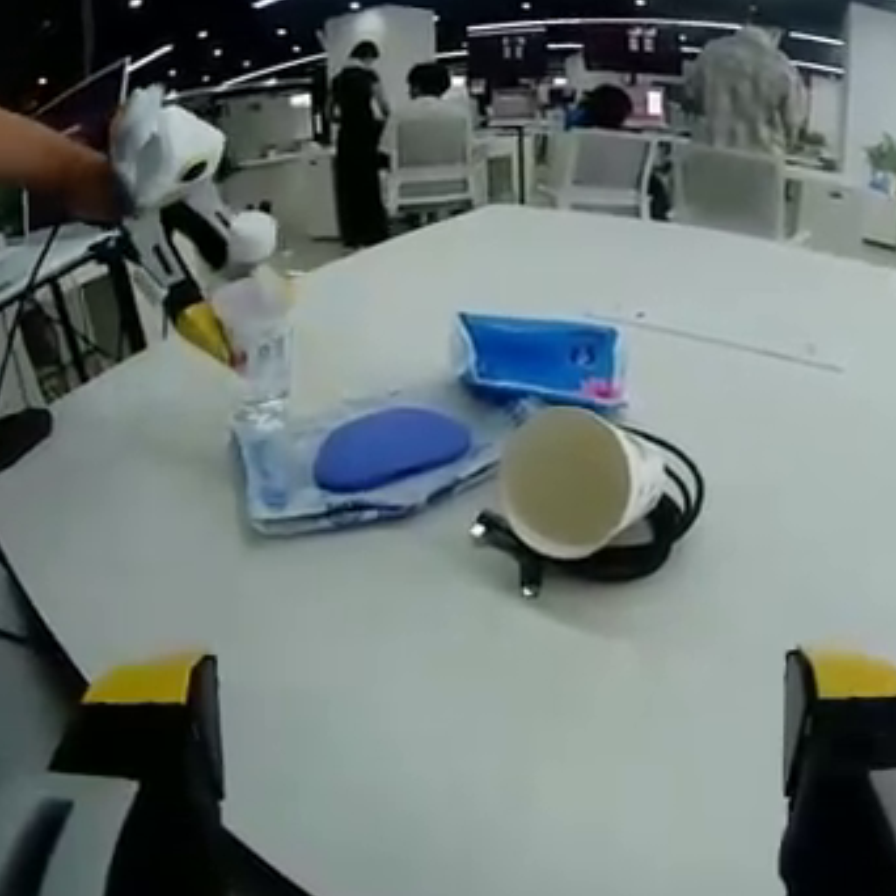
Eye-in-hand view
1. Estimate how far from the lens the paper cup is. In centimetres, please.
25.7 centimeters.
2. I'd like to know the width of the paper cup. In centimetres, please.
7.3 centimeters.
